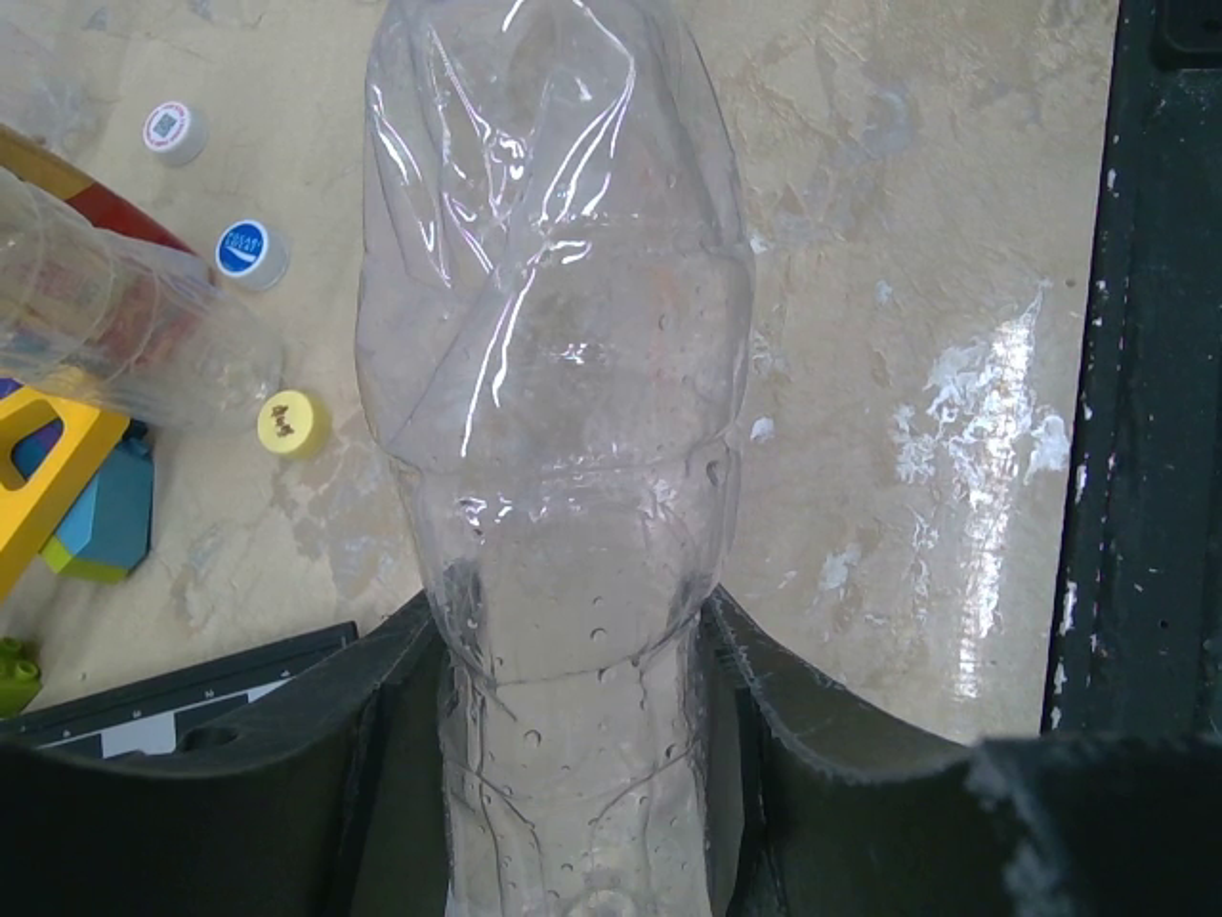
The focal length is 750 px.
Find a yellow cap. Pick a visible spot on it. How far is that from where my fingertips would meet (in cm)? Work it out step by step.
Where the fingertips would meet: at (581, 587), depth ~ 14.8 cm
Yellow cap: at (294, 421), depth ~ 32.4 cm
Ahead = object depth - fingertip depth = 32.4 - 14.8 = 17.6 cm
Right of the fingertips ~ -13.5 cm
Down from the fingertips ~ -4.3 cm
Straight-line distance = sqrt(ahead**2 + right**2 + down**2) = sqrt(17.6**2 + (-13.5)**2 + (-4.3)**2) = 22.6 cm
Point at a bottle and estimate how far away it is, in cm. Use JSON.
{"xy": [117, 323], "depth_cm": 25.5}
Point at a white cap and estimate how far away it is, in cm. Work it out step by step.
Pixel: (176, 128)
Opposite edges: (158, 155), (192, 109)
Span in the image = sqrt((192 - 158)**2 + (155 - 109)**2) = 57 px
True span ~ 2.9 cm
Depth = focal length * true span / span in the image = 750 * 2.9 / 57 = 38.2 cm
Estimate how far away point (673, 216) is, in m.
0.09
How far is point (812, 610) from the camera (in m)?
0.27
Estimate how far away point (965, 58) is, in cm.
29.7
